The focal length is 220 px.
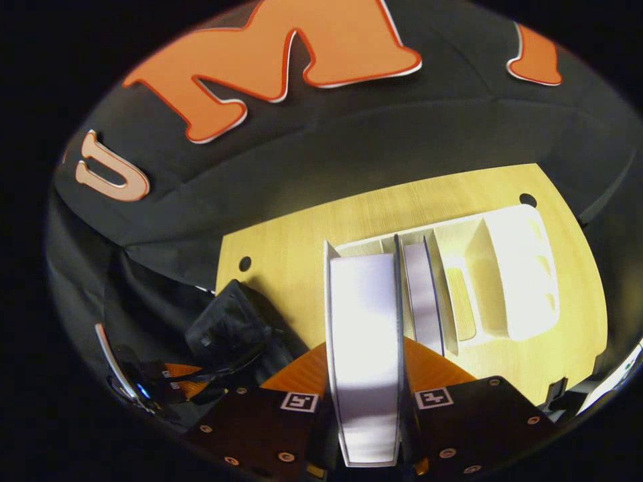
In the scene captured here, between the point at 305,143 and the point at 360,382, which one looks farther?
the point at 305,143

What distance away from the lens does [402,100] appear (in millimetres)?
246

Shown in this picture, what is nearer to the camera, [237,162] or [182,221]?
[237,162]

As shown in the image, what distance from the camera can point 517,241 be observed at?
22.6cm

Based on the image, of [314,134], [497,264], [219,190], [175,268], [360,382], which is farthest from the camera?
[175,268]

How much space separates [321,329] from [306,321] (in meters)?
0.046

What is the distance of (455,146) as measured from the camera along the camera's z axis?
0.351 metres

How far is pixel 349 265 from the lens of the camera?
0.383 ft

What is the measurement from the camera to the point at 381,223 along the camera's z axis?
0.537 metres

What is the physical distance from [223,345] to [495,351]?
0.616 m

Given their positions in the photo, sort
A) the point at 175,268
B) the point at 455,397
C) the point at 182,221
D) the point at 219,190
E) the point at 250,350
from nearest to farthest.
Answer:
the point at 455,397
the point at 250,350
the point at 219,190
the point at 182,221
the point at 175,268

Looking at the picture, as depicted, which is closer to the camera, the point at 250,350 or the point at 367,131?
the point at 367,131

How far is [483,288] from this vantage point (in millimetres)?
314

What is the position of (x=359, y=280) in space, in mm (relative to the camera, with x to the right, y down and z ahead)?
(20, 24, 112)

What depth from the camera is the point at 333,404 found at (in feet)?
0.252

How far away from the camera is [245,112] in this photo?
25.7cm

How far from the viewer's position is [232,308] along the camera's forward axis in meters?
0.472

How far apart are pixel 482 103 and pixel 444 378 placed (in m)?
0.428

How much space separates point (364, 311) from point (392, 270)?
1.14 inches

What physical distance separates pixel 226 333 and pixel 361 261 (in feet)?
1.582

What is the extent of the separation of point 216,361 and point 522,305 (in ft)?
2.144

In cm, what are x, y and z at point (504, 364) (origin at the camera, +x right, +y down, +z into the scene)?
(35.6, 29.3, 24.3)

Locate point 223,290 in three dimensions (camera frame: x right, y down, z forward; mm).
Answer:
(-264, 144, 511)
